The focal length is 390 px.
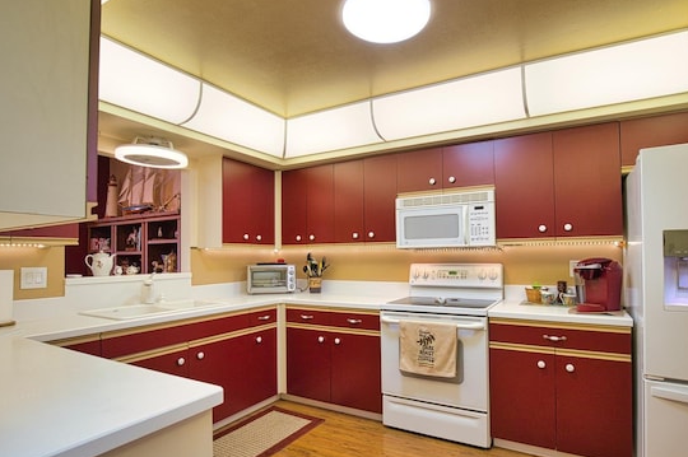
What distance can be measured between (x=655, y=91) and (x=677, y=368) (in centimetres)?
156

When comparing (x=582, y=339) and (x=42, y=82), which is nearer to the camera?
(x=42, y=82)

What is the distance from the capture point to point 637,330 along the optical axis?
1997 millimetres

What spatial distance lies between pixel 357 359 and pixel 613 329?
1.69m

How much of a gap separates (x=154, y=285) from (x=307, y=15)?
2.20 m

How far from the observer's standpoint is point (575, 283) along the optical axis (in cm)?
262

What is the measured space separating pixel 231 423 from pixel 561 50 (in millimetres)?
3295

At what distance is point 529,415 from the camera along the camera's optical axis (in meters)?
2.27

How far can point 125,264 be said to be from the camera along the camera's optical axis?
4409mm

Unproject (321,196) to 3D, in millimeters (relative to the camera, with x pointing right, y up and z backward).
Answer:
(-198, 290, -3612)

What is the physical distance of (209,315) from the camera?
8.79ft

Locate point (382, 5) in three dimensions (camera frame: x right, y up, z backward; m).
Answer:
(0.18, 1.01, -1.78)

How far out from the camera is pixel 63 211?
615 millimetres

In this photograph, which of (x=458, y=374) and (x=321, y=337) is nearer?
(x=458, y=374)

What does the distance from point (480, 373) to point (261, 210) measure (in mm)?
2351

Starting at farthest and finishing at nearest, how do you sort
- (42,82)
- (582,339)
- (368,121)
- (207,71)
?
(368,121) > (207,71) > (582,339) > (42,82)

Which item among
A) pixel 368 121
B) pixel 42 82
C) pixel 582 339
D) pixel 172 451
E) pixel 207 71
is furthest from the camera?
pixel 368 121

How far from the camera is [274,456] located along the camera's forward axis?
2370 millimetres

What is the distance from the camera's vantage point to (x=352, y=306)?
2.92 meters

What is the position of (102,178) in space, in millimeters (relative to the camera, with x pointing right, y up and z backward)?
(-2832, 577, -4763)

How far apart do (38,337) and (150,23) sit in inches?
62.8

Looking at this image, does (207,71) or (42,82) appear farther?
(207,71)

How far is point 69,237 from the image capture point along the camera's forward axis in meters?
2.37
